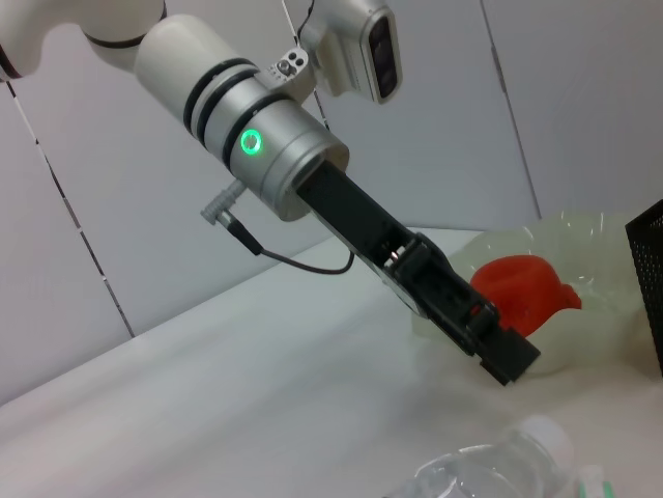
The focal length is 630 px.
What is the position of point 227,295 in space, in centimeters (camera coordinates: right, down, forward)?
(-16.3, 6.6, 92.1)

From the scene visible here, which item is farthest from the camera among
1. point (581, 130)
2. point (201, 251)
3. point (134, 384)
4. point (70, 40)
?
point (201, 251)

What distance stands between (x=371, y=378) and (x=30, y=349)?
1.723 feet

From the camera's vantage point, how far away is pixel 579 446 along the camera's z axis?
366 millimetres

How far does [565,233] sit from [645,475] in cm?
26.6

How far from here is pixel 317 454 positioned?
44.8cm

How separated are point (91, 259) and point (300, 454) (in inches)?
20.51

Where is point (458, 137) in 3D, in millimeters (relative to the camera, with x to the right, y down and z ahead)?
(142, -134, 745)

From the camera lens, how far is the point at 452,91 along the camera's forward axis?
721mm

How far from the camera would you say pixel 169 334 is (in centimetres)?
83.5

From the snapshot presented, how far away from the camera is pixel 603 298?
1.692ft

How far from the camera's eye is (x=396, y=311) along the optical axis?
0.65 meters

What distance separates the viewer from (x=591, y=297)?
524 mm

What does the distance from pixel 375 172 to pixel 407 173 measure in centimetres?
7.8

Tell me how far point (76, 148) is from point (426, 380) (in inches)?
22.91

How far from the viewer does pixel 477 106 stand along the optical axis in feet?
2.29

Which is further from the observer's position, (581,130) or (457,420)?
(581,130)

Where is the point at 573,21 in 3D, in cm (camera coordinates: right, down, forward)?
(20.6, -20.1, 55.7)

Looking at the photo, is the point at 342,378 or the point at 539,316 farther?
the point at 342,378

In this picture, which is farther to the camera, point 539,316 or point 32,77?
point 32,77

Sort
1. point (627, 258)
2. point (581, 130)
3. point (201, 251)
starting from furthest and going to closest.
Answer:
1. point (201, 251)
2. point (581, 130)
3. point (627, 258)

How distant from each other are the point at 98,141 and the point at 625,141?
0.64 meters

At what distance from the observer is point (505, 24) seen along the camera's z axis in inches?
24.34
